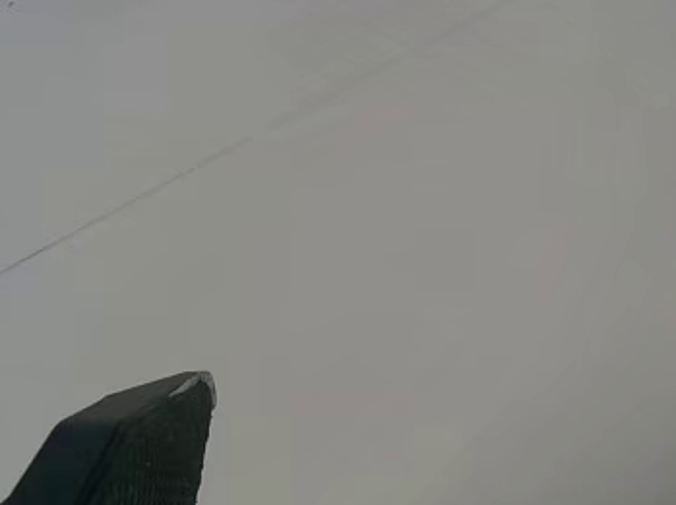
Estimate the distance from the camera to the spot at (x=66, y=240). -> Maybe 0.294 m.
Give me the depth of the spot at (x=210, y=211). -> Approximately 0.280 m.
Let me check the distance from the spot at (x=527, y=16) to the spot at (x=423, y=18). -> ~0.044 m
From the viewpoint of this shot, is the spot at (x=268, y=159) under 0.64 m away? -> Yes.
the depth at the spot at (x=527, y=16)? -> Maybe 0.306 m.
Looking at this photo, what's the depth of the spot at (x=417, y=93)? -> It's roughly 0.292 m from the lens.
